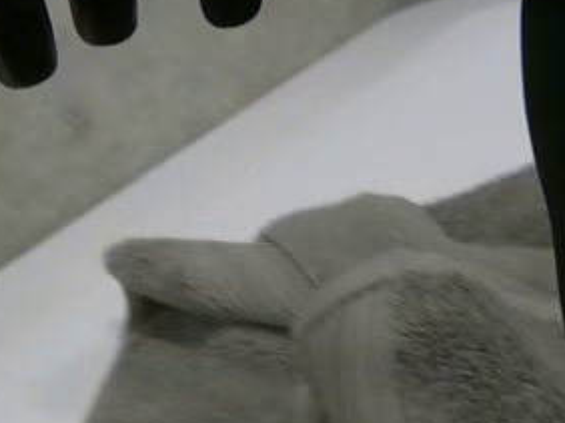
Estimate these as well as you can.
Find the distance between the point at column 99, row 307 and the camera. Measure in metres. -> 0.475 m
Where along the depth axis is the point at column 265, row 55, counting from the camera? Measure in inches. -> 32.6 in
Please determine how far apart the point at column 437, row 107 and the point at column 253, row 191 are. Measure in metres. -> 0.138 m
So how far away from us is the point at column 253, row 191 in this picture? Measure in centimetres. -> 54.9 cm
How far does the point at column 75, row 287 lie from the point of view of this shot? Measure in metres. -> 0.527 m
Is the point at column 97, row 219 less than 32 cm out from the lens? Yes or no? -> no
